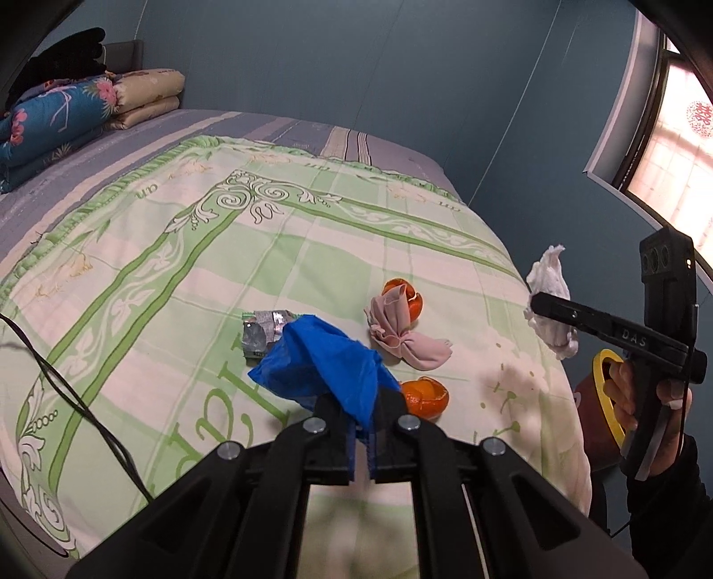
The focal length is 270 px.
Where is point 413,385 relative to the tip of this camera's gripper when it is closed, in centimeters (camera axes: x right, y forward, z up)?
(5.2, 10.8, -4.1)

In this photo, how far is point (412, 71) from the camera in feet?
3.560

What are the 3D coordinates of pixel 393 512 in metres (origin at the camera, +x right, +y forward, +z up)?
(0.029, 0.170, -0.168)

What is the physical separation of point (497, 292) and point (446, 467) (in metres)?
0.432

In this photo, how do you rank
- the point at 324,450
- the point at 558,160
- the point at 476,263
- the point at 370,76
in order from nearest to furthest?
the point at 324,450 < the point at 476,263 < the point at 558,160 < the point at 370,76

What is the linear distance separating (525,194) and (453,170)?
568mm

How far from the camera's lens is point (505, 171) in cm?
123.8

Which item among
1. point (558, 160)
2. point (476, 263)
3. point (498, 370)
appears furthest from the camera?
point (558, 160)

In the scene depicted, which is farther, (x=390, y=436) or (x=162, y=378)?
(x=162, y=378)

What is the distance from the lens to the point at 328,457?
0.233 feet

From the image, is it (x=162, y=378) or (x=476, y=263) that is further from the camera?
(x=476, y=263)

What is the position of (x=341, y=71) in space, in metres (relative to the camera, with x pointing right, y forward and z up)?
(-0.086, 1.120, 1.285)

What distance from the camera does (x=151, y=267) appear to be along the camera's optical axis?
27.7 centimetres

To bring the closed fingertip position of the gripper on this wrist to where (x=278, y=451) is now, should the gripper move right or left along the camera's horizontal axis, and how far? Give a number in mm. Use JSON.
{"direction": "left", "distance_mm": 22}

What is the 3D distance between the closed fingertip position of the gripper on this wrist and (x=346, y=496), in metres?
0.124

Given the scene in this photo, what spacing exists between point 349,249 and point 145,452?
370mm

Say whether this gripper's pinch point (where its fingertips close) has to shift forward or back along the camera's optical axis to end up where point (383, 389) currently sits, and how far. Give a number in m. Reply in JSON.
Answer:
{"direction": "back", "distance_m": 0.031}

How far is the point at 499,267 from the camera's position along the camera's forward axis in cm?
49.5

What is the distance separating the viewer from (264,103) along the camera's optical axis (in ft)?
4.114

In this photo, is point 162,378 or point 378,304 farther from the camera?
point 378,304

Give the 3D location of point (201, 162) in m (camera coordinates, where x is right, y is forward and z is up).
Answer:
(-0.366, 0.506, 0.330)

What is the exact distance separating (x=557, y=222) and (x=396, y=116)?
104.6 cm

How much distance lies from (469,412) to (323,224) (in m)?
0.356

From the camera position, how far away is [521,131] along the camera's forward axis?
1.095 meters

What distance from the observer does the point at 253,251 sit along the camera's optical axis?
35.2cm

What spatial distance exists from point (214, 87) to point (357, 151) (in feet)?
3.811

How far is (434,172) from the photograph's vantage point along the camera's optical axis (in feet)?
3.708
